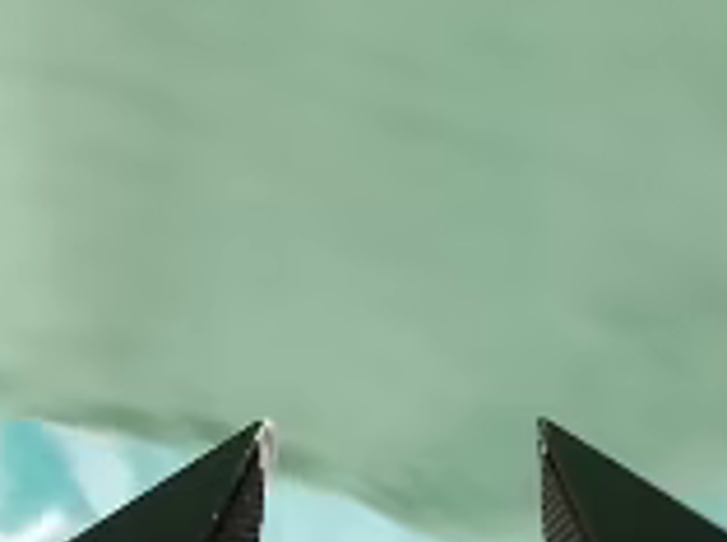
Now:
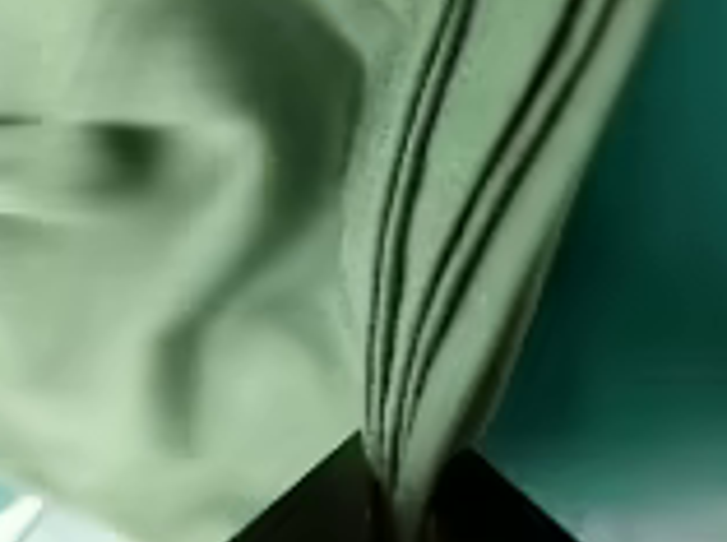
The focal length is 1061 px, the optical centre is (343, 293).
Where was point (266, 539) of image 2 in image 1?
on the gripper
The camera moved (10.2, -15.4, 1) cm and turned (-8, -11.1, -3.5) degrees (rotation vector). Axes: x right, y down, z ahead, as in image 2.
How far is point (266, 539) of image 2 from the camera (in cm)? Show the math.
Match in image 1: it moves with the camera, so can't triangulate
Depth ≈ 12.3 cm
